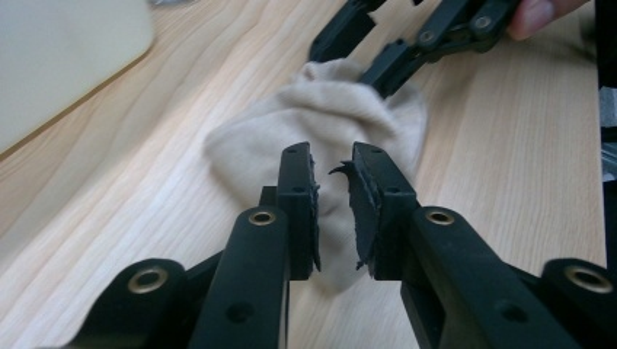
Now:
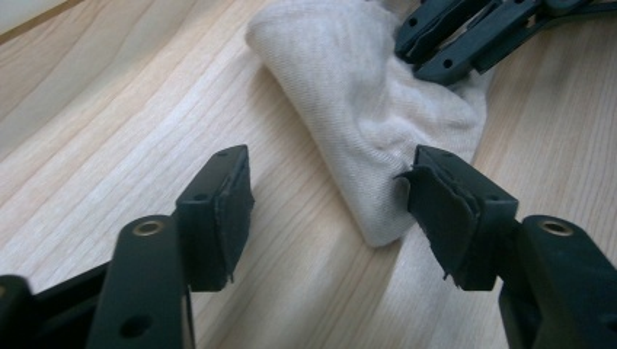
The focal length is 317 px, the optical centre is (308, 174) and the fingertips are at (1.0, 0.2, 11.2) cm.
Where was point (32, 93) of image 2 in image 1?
[42, 191]
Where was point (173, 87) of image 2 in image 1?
[159, 171]
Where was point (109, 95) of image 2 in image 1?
[106, 184]
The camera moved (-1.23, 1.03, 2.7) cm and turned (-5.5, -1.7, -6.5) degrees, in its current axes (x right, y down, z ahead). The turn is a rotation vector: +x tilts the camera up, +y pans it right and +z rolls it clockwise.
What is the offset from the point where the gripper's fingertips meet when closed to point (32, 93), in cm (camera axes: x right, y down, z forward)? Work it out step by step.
Match in image 1: (42, 191)
Lens distortion: small
Corrected for the turn = (42, 191) rotated by (5.5, 1.7, 6.5) degrees = (58, 131)
Parallax in y = 131 - 93 = 38 px
Pixels from centre = 131 - 174 = -43 px
Depth = (focal length * move down - pixels from centre * move ahead) / parallax = (317 * 1.03 - (-43) * 2.7) / 38 = (326.51 - (-116.1)) / 38 = 442.61 / 38 = 11.6 cm
Right of the camera = (x - centre x) * depth / focal length = (32 - 308) * 11.6 / 317 = -10.1 cm
Down from the camera = (y - centre y) * depth / focal length = (93 - 174) * 11.6 / 317 = -3.0 cm
Offset = (right, down, depth) - fingertips = (-10.1, -3.0, 11.6) - (1.0, 0.2, 11.2) = (-11.1, -3.2, 0.4) cm
Between the fingers? no
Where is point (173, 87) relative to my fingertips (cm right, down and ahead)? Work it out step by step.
Match in image 1: (159, 171)
Lens distortion: small
Corrected for the turn = (159, 171) rotated by (5.5, 1.7, 6.5) degrees = (172, 124)
Parallax in y = 124 - 87 = 37 px
Pixels from centre = 124 - 174 = -50 px
Depth = (focal length * move down - pixels from centre * move ahead) / parallax = (317 * 1.03 - (-50) * 2.7) / 37 = (326.51 - (-135)) / 37 = 461.51 / 37 = 12.5 cm
Right of the camera = (x - centre x) * depth / focal length = (173 - 308) * 12.5 / 317 = -5.3 cm
Down from the camera = (y - centre y) * depth / focal length = (87 - 174) * 12.5 / 317 = -3.4 cm
Offset = (right, down, depth) - fingertips = (-5.3, -3.4, 12.5) - (1.0, 0.2, 11.2) = (-6.3, -3.6, 1.3) cm
Between the fingers? no
